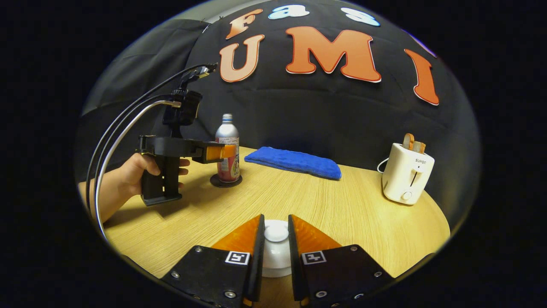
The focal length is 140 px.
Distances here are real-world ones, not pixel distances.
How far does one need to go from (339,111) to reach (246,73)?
1.606 ft

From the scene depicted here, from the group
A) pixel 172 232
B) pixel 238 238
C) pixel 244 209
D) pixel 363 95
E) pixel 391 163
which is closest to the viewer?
pixel 238 238

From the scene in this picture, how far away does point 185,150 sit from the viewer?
177 millimetres

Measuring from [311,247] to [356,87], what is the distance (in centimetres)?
54.6

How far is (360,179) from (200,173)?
0.56 meters

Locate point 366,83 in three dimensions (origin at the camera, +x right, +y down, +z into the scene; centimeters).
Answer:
(33.6, -30.4, 34.7)

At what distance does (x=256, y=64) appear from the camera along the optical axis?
0.52m

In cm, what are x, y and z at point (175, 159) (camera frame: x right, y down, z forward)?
(-19.5, 0.5, 21.9)

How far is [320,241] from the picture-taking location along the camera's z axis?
0.09 meters

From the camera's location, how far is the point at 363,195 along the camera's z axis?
0.32 meters

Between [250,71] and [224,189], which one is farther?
[250,71]

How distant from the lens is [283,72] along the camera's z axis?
19.04 inches

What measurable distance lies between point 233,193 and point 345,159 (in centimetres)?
45.6

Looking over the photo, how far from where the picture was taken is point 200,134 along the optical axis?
896 mm

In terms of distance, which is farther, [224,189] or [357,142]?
[357,142]

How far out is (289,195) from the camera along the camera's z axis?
33.4cm

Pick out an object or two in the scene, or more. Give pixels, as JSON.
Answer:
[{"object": "white lid", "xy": [276, 248]}]

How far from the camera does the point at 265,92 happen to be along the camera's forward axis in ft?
1.84
